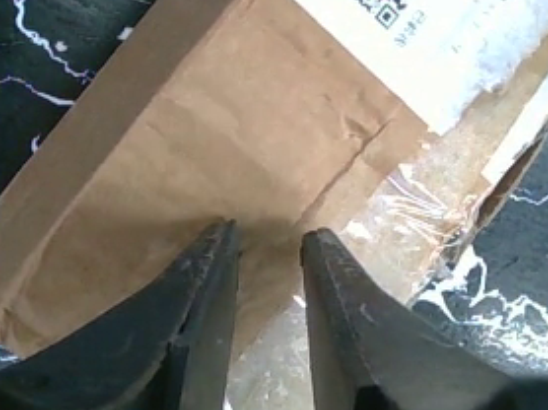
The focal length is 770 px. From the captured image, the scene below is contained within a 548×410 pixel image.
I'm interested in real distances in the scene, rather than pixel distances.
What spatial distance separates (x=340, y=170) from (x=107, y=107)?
0.05m

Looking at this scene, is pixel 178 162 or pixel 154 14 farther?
pixel 154 14

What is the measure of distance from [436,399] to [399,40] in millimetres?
90

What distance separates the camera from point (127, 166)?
0.448 feet

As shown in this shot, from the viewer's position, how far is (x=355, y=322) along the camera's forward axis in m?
0.10

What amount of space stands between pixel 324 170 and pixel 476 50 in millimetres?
39

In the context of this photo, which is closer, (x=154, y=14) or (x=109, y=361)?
(x=109, y=361)

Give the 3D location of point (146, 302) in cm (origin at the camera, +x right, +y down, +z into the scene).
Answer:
(-1.7, 1.3, 10.4)

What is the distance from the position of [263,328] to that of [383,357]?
0.228 ft

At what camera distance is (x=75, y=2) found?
0.19 metres

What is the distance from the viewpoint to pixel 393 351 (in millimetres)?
88

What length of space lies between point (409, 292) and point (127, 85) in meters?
0.07

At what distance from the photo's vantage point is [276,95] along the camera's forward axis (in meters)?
0.14

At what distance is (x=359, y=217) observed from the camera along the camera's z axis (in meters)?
0.15

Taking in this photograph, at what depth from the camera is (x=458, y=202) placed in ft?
0.53

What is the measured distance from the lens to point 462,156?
0.518 ft

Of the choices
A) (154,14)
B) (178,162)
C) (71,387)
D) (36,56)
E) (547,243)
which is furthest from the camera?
(547,243)

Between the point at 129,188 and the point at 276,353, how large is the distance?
0.05 metres

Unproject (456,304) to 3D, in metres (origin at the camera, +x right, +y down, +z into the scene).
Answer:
(0.060, 0.033, 0.258)

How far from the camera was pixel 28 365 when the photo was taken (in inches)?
3.17

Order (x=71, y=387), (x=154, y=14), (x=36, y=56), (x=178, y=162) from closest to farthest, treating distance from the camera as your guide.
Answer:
(x=71, y=387) < (x=178, y=162) < (x=154, y=14) < (x=36, y=56)

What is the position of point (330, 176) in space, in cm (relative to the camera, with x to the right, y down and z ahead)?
(1.1, -0.6, 15.1)

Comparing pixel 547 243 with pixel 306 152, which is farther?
pixel 547 243
